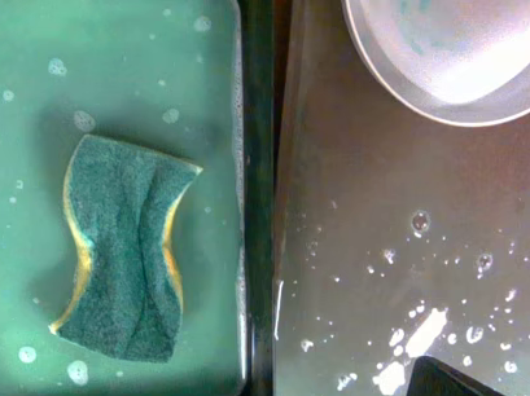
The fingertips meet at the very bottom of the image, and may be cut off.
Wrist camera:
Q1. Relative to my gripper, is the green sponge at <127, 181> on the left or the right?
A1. I'm going with left.

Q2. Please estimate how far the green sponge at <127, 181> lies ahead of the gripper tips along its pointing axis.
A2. 154 mm ahead.

